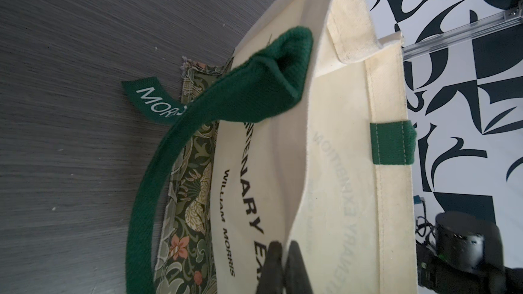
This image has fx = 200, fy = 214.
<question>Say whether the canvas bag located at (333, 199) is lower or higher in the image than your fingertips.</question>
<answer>higher</answer>
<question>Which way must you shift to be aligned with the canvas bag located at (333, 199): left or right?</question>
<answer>right</answer>
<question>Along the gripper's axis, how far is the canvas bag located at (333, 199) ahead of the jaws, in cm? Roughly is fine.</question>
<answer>11 centimeters</answer>
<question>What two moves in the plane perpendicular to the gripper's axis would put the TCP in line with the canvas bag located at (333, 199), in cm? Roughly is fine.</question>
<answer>right: 7 centimeters, then down: 7 centimeters</answer>
